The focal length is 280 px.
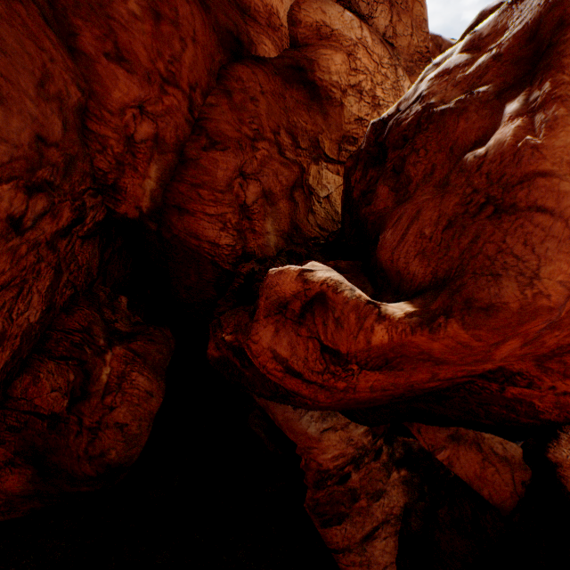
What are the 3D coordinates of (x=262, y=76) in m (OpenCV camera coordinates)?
(-1.01, -9.31, 12.70)

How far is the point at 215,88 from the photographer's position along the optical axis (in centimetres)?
1254

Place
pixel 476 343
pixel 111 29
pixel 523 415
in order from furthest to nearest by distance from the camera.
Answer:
pixel 111 29
pixel 523 415
pixel 476 343

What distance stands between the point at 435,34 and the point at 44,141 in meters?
33.8

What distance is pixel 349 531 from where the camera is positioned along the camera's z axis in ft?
32.6

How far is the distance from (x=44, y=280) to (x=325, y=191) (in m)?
12.8

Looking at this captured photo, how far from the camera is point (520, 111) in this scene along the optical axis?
15.7 ft

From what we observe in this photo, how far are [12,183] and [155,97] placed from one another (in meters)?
6.25

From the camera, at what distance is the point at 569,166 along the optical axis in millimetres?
4039

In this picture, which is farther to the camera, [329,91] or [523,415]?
[329,91]

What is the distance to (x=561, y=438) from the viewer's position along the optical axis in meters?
7.76

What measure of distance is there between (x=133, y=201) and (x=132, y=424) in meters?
9.94

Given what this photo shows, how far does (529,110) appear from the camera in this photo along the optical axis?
4613 millimetres

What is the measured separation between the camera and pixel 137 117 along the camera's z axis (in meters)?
11.6

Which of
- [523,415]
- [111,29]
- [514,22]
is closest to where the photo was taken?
[514,22]

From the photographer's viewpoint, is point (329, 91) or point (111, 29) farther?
point (329, 91)

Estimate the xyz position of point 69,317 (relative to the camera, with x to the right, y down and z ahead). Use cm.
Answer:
(-919, 139, 1218)

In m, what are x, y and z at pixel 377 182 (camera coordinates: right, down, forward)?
(2.70, -3.01, 8.35)

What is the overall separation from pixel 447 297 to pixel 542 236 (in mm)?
1407

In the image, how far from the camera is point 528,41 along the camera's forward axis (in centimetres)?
529

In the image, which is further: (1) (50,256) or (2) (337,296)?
(1) (50,256)

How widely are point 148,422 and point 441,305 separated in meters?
13.5

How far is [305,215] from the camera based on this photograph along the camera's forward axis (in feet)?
47.6
